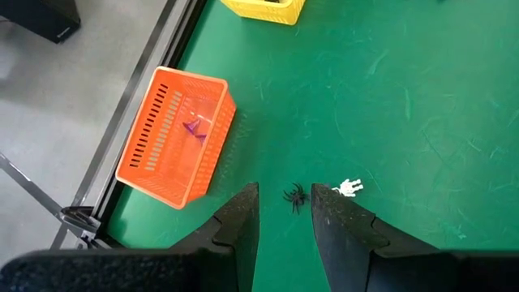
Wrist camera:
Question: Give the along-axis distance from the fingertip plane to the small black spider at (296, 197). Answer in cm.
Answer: Around 16.6cm forward.

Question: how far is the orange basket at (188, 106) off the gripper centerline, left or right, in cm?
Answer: Roughly 11.4cm left for the orange basket at (188, 106).

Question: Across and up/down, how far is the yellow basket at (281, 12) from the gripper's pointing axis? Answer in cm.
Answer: Shift 1.3cm right and 10.2cm up.

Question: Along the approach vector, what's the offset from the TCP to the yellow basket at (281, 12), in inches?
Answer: Roughly 10.1in ahead of the tips.

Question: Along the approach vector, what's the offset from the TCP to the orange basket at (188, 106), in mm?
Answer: 272mm forward.

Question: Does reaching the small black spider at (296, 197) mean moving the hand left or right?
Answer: Right, I think.

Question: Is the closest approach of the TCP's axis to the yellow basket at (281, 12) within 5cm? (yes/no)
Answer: no

